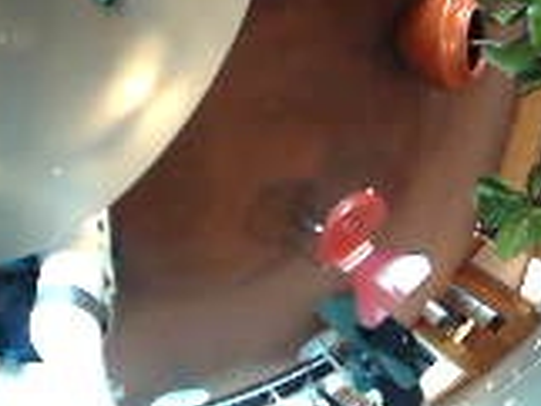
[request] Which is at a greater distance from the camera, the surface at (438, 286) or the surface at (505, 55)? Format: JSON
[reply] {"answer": "surface at (438, 286)"}
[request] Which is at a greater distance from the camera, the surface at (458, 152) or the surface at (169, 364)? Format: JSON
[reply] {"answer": "surface at (458, 152)"}
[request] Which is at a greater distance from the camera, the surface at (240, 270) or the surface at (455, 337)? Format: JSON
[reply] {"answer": "surface at (455, 337)"}
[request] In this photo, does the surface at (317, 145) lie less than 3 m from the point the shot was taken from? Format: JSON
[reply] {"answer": true}
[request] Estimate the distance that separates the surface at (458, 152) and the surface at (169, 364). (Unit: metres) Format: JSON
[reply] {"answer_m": 3.61}
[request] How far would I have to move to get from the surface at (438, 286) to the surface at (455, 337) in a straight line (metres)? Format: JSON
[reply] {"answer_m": 1.90}
